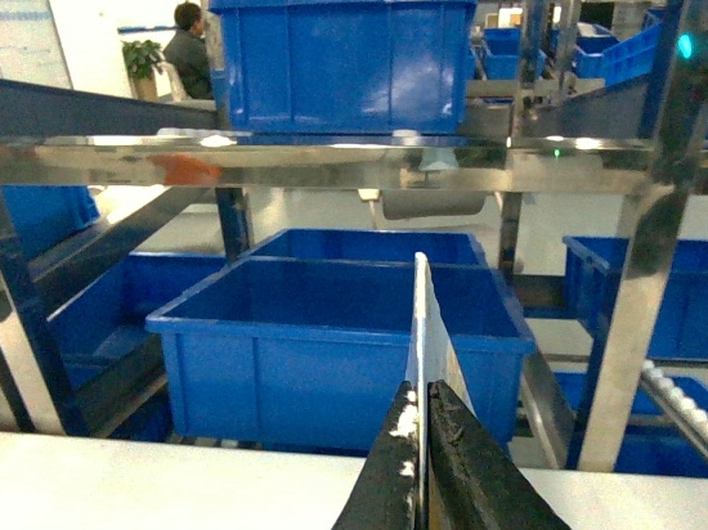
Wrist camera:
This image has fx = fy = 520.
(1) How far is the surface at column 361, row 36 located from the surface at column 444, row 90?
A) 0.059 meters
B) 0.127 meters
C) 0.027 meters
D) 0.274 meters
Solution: B) 0.127 meters
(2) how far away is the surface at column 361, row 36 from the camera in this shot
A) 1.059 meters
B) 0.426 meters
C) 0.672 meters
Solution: C) 0.672 meters
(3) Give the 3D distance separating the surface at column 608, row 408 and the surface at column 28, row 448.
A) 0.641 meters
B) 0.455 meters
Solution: A) 0.641 meters
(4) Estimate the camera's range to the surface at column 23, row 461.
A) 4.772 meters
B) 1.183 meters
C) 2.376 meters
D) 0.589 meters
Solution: D) 0.589 meters
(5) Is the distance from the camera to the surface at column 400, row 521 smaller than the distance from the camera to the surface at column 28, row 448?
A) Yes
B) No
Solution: A) Yes
